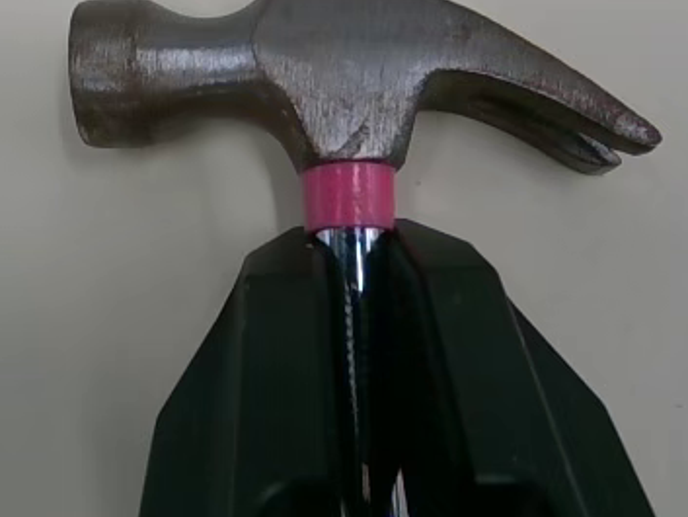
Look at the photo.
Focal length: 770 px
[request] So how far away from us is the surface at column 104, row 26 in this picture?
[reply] 0.092 metres
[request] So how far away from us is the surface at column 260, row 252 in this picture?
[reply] 0.094 metres
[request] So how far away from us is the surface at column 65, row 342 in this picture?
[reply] 0.107 metres
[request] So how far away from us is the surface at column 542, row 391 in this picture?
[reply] 0.068 metres
